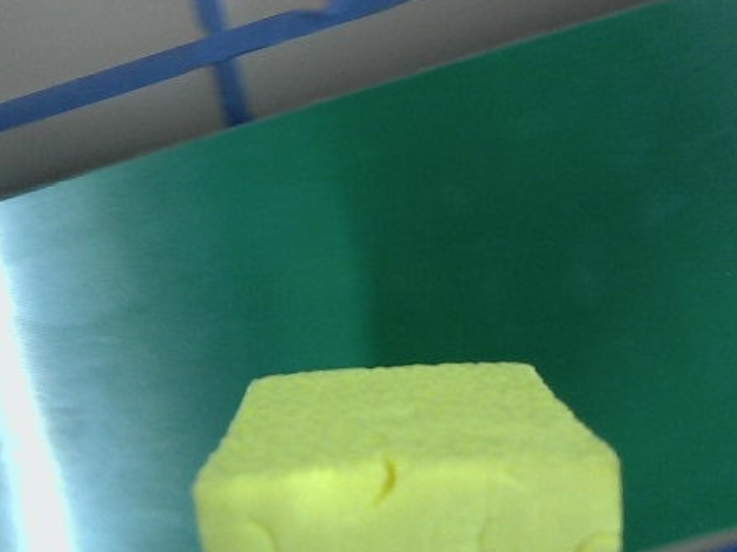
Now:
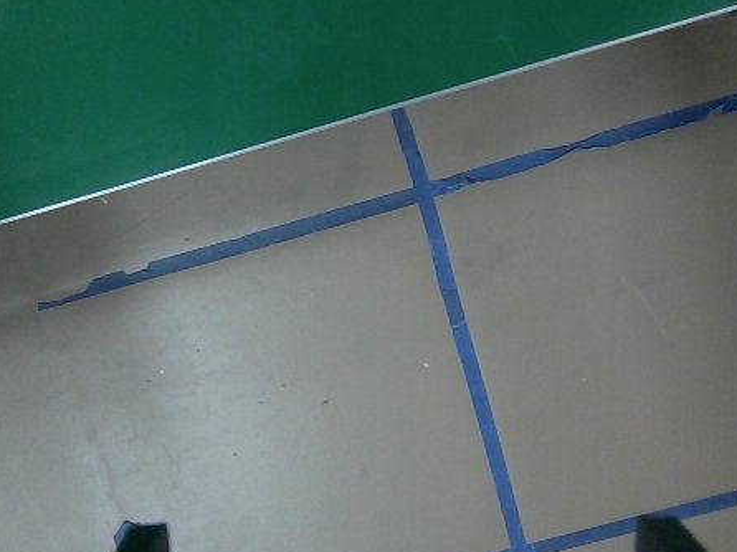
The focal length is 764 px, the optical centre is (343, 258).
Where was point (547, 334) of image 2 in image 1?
out of view
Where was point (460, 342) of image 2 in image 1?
out of view
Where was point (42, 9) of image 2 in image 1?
out of view
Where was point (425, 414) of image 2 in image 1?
out of view
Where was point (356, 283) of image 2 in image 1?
out of view
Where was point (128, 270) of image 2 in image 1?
out of view
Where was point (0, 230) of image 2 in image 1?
out of view
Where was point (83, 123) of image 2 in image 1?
out of view
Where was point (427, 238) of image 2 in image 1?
out of view
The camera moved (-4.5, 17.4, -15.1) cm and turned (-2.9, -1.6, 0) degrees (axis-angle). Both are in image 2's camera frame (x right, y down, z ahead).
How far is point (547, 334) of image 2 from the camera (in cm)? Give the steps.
Same point in image 1: out of view, so can't triangulate
Depth by eye: about 47.9 cm
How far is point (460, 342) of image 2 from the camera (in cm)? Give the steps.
Same point in image 1: out of view, so can't triangulate
Depth by eye: about 48.1 cm
